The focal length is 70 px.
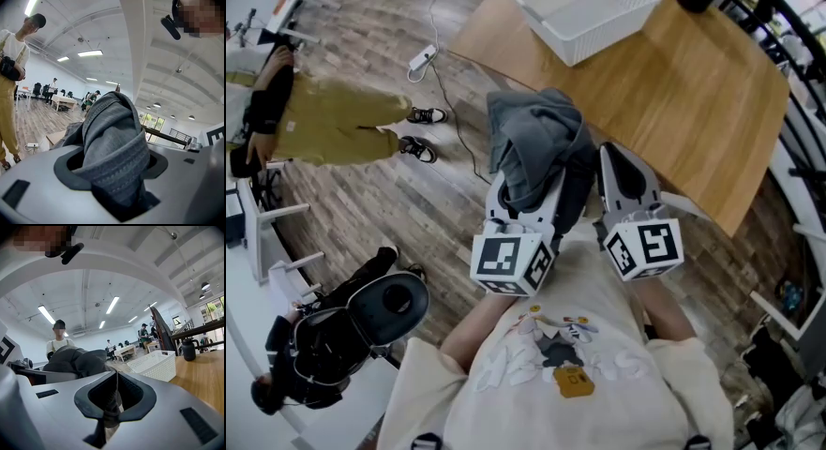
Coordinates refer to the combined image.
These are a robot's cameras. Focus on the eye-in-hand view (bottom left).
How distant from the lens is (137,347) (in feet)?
19.148

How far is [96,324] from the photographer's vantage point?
18.163ft

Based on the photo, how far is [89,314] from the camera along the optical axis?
13.461ft

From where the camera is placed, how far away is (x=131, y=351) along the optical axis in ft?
14.146

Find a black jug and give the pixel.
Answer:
(189, 350)

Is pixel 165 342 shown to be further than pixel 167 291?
No

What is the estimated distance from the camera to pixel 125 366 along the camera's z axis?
2.911 meters

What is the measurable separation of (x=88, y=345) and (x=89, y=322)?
1.844 metres

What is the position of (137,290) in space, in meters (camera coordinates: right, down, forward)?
(1.383, -2.741, 3.114)

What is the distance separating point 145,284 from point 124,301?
1612 millimetres

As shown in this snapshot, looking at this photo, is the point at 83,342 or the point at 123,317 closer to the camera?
the point at 83,342

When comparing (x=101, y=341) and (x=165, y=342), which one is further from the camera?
(x=101, y=341)

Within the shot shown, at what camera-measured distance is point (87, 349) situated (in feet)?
17.258

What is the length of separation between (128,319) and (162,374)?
6.276m

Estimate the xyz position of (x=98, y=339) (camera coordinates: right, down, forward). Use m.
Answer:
(-1.154, 0.092, 5.485)

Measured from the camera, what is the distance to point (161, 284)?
1111 mm

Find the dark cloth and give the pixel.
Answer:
(110,412)

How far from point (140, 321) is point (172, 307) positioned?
9.549 feet

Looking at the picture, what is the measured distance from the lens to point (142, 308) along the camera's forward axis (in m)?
5.231
